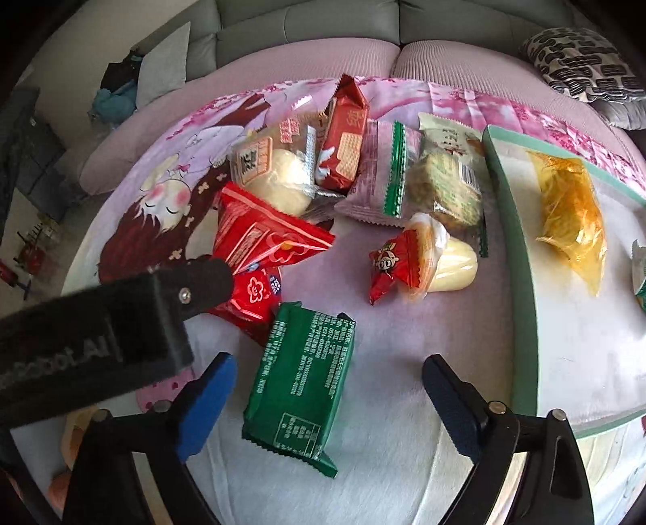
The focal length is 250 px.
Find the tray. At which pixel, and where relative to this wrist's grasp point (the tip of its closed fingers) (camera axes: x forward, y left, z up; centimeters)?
(521, 282), offset (-2.4, -10.4, 3.8)

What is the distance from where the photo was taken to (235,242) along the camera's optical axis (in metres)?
0.112

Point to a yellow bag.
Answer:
[571, 218]

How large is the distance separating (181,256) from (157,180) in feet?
0.479

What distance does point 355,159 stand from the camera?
140 millimetres

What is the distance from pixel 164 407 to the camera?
0.214 feet

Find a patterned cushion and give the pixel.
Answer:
(582,60)

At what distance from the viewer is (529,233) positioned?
0.129 meters

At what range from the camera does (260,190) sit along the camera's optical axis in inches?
5.27

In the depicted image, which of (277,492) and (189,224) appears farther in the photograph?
(189,224)

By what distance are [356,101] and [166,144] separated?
335 millimetres

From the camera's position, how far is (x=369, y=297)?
0.452 feet

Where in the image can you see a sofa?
(306, 28)

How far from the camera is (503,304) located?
4.65 inches

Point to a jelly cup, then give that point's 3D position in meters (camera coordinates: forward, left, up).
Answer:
(424, 263), at (0.106, -0.044, 0.010)

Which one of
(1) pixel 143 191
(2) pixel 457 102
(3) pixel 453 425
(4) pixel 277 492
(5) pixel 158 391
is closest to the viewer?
(3) pixel 453 425

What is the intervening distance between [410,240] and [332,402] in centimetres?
8.2

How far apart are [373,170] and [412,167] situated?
0.085ft

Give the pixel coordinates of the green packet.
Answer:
(300,384)

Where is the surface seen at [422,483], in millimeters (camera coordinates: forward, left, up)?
(88, -48, -99)

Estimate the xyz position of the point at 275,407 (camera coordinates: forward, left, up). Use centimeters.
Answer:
(10.1, 2.3, -5.5)

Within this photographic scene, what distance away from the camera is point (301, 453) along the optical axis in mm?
90

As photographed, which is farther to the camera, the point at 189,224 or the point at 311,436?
the point at 189,224
